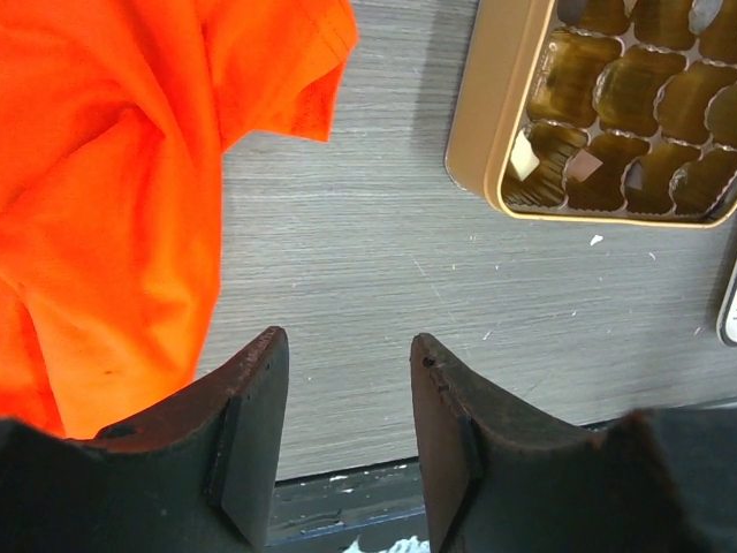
Prompt: Gripper needs to go left or right to reach the gold tin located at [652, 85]?
Response: right

Prompt: L/R offset to the orange cloth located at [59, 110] from the tips? Give it in inches.
Response: left by 4.8 in

Prompt: How much more forward travel do the fingers need to be level with the gold tin? Give it in inches.
Response: 6.4 in

